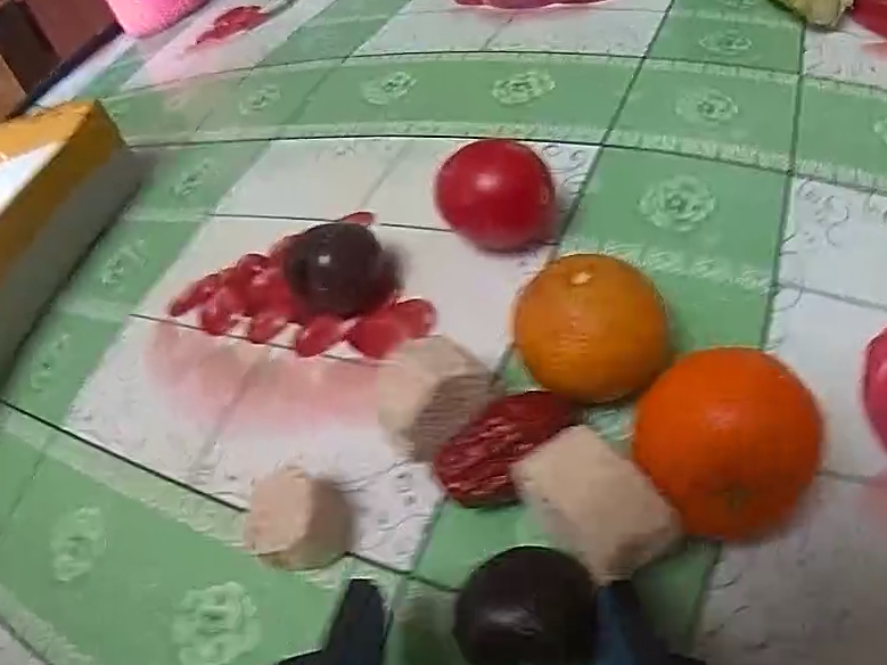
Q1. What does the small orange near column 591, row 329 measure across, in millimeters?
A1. about 30 mm

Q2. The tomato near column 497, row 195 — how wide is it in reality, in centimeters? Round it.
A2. about 3 cm

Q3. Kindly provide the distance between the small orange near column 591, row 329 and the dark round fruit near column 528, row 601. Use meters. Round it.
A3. about 0.05 m

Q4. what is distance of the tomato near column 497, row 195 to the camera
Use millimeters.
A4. about 167 mm

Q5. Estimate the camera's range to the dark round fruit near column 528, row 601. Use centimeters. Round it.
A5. about 11 cm

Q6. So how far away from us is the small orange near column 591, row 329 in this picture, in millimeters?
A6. about 133 mm

